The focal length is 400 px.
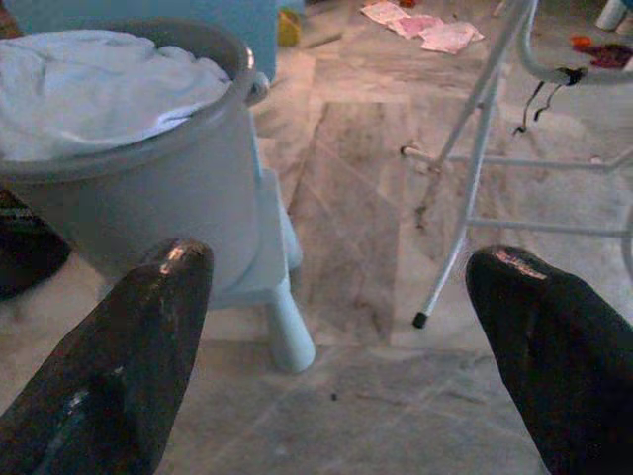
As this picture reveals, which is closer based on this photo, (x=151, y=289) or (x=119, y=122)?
(x=151, y=289)

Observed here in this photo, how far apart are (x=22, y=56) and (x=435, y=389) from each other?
82.4 centimetres

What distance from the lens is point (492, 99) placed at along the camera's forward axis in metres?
0.760

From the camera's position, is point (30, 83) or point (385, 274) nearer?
point (30, 83)

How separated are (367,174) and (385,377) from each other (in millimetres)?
608

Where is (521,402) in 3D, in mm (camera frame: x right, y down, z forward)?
(41, 33, 80)

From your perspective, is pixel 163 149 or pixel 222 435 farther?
pixel 222 435

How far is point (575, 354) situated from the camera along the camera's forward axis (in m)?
0.064

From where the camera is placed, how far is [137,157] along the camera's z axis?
0.335 m

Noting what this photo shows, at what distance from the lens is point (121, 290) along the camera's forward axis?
72 millimetres

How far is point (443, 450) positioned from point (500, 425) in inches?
4.77

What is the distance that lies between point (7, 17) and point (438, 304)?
0.905 meters

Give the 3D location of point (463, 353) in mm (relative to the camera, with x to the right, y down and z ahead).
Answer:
(298, 240, 826)

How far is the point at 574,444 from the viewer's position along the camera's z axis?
0.066m

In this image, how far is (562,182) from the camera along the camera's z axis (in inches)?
44.20

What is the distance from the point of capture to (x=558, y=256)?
0.960 meters

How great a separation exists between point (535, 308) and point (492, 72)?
72.6cm

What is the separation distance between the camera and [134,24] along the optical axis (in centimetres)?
52.5

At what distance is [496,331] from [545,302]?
2.0cm

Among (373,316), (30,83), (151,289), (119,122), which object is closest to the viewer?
(151,289)

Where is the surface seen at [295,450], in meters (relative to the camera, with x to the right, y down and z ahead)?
(-0.045, 0.388, 0.724)

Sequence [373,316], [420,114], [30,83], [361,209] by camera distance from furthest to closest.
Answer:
[420,114] > [361,209] > [373,316] > [30,83]

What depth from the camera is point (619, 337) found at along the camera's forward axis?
6.1cm
